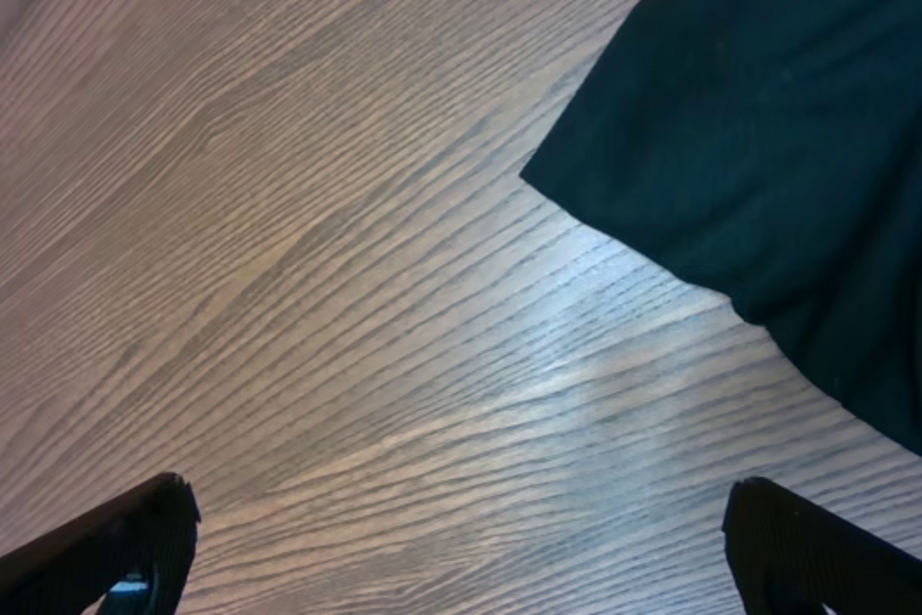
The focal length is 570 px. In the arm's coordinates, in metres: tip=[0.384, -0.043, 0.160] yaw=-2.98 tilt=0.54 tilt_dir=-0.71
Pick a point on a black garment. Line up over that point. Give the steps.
Black garment: at (784, 144)
Going straight down, the gripper lands at: (595, 368)
Error right in the picture ≈ 0.072 m
Error up in the picture ≈ 0.091 m
Picture right, in the arm's axes = (cos(yaw), sin(yaw)) = (cos(-2.98), sin(-2.98)) = (-0.987, -0.161)
Picture up, in the arm's axes = (-sin(yaw), cos(yaw)) = (0.161, -0.987)
Move = error right · picture right + error up · picture up = 0.072 · (-0.987, -0.161) + 0.091 · (0.161, -0.987) = (-0.056, -0.101) m
Target = tip + move = (0.384, -0.043) + (-0.056, -0.101) = (0.328, -0.144) m
Length of the move = √((-0.056)² + (-0.101)²) = 0.115 m
Lined up before moving (within 0.02 m)? 0.115 ≥ 0.02, so no
